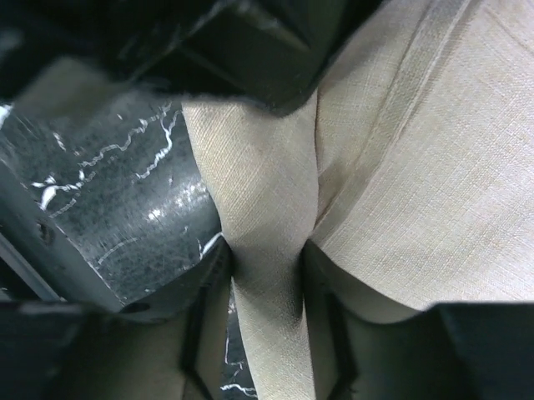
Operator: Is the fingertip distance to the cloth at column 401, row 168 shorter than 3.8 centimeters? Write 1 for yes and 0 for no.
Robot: 0
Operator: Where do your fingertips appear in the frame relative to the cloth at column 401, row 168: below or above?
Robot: below
